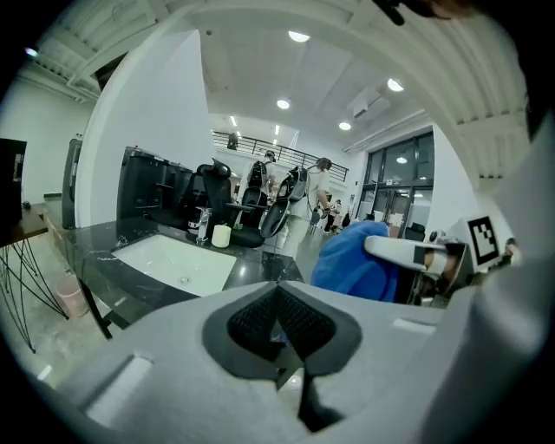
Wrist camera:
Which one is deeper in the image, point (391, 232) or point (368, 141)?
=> Point (368, 141)
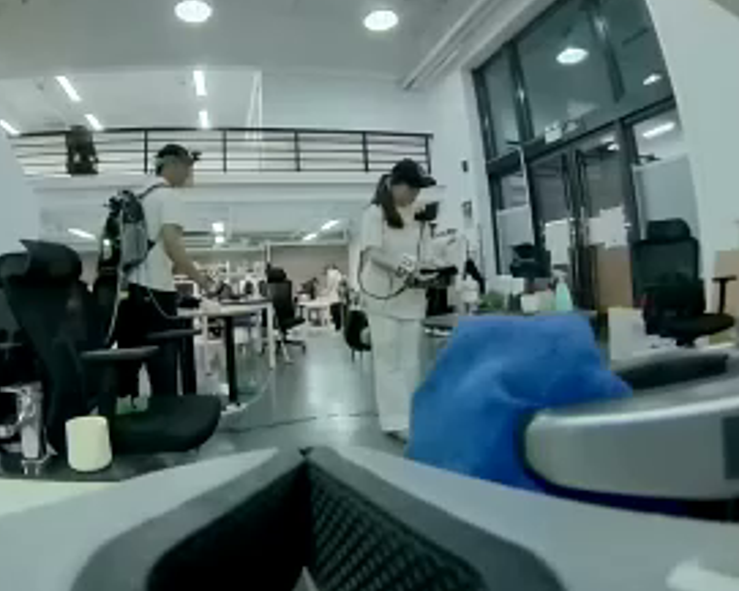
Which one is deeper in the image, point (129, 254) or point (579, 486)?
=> Point (129, 254)
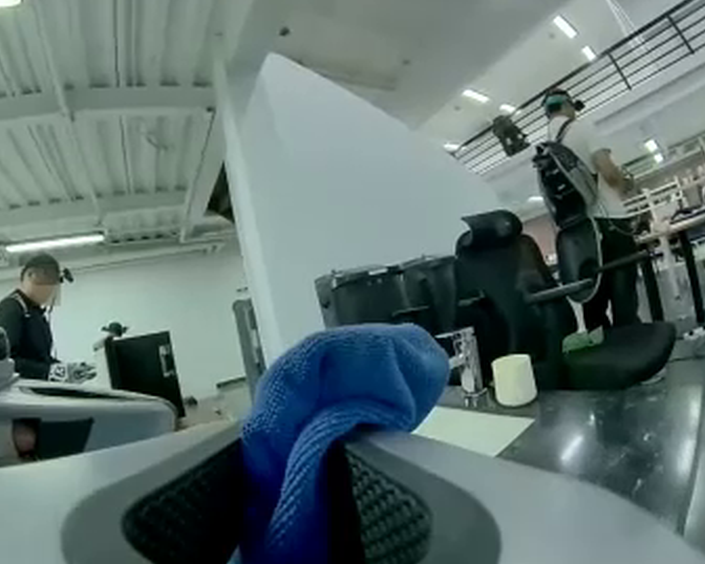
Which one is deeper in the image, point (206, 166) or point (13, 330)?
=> Point (206, 166)
